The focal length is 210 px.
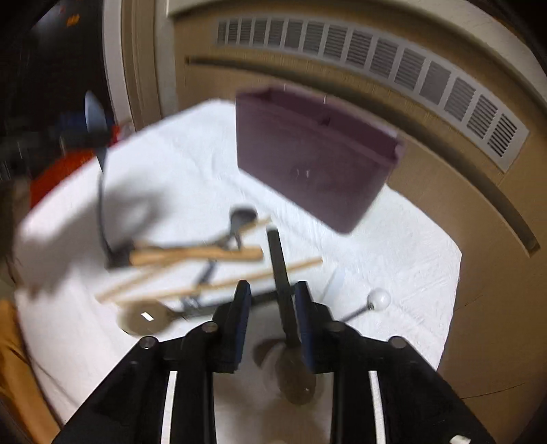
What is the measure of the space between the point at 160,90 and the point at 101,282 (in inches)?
23.48

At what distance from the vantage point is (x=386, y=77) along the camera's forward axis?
7.43 inches

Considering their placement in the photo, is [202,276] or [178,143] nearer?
[202,276]

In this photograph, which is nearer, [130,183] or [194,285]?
[194,285]

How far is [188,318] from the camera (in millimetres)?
155

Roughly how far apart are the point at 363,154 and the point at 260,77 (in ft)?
1.015

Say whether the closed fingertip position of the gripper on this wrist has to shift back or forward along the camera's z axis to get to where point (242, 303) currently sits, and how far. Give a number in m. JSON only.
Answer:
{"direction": "back", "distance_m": 0.024}

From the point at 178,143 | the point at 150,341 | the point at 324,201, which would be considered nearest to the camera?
the point at 150,341

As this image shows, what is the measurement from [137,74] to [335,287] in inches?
27.18

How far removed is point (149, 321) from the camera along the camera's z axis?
144mm

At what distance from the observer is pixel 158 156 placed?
278mm

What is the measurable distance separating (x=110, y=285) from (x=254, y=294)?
146 mm

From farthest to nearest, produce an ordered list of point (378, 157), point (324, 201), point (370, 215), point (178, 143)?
point (178, 143) → point (370, 215) → point (324, 201) → point (378, 157)

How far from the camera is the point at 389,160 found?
141 mm

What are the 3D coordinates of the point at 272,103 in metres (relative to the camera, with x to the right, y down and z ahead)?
(0.000, -0.171, 0.243)

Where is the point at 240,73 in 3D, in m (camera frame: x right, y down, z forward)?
(-0.066, -0.327, 0.341)

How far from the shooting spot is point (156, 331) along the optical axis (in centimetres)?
14.1

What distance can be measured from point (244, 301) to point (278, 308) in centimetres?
7.1

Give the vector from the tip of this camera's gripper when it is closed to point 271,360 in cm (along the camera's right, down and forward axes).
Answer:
(-0.1, 6.4, 1.4)

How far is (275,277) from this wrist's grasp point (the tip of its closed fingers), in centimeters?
5.8

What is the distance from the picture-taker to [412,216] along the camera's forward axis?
0.257 m

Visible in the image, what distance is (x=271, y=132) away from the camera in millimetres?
189

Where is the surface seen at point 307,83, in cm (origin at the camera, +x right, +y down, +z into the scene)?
(5.7, -24.3, 27.7)

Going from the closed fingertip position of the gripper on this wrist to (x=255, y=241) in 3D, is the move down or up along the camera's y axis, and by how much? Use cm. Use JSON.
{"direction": "up", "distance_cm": 2.7}

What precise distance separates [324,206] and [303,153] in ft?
0.191

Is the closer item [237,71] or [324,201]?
[324,201]

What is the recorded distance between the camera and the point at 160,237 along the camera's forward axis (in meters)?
0.197
